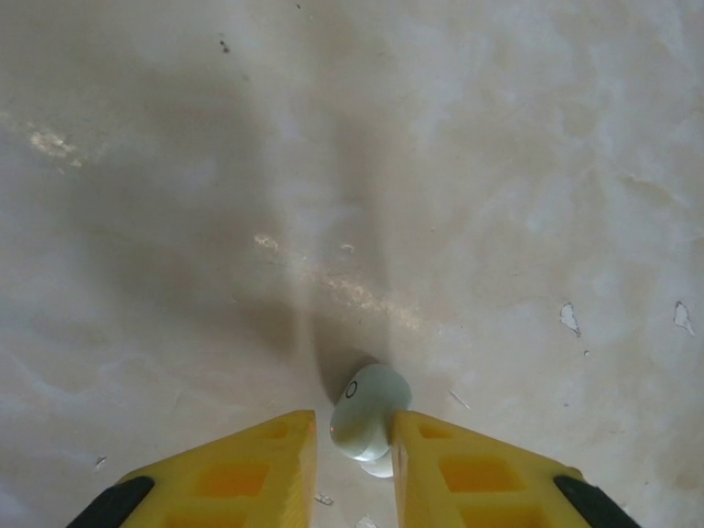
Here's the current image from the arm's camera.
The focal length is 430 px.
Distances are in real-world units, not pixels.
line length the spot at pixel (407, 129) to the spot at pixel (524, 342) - 6.8 centimeters
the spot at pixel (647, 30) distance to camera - 12.2 centimeters
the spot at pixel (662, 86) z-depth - 12.7 centimeters
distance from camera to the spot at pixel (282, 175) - 9.1 centimeters
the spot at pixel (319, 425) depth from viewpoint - 10.3 centimeters
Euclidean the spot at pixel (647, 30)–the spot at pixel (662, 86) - 1.7 centimeters
